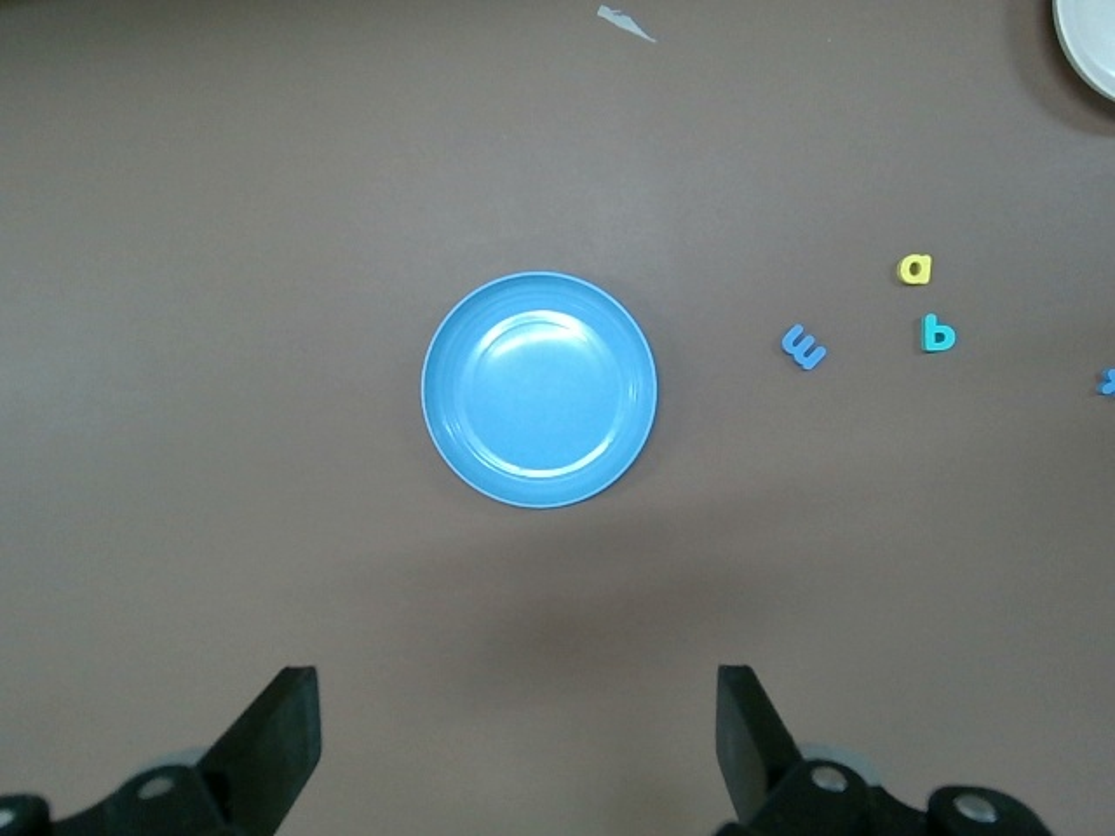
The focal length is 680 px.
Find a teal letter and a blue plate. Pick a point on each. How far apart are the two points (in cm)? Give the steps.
Teal letter: at (938, 338), depth ≈ 57.6 cm
Blue plate: at (540, 384), depth ≈ 58.3 cm
Gap across the image ≈ 34.3 cm
Depth gap = 58.3 - 57.6 = 0.7 cm
Straight-line distance = √(gap across the image² + depth gap²) = √(34.3² + 0.7²) = 34.3 cm
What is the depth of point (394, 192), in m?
0.579
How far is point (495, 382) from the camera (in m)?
0.584
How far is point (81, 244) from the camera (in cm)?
59.0
